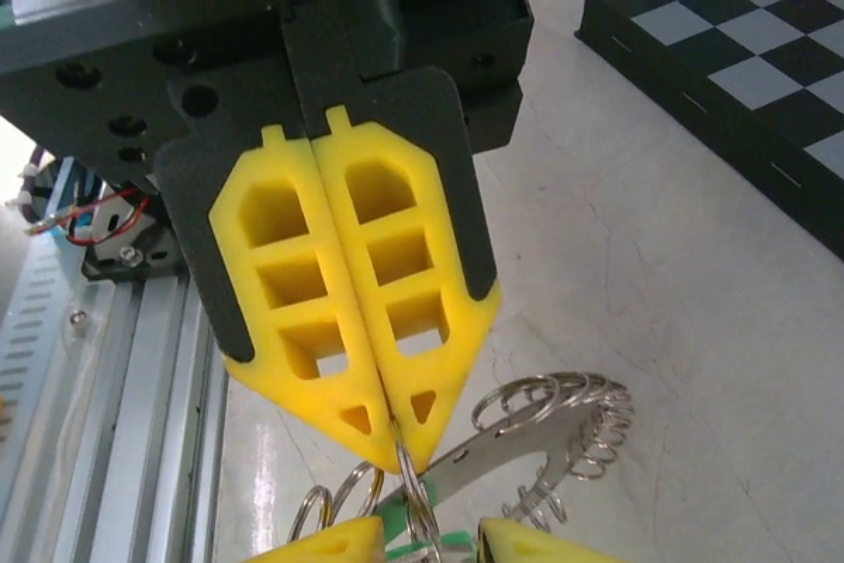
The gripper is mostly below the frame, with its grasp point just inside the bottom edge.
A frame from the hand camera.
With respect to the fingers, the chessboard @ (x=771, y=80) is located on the right.
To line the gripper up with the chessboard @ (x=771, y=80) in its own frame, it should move 214 mm right and 67 mm up.
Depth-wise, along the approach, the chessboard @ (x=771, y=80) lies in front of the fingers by 311 mm.
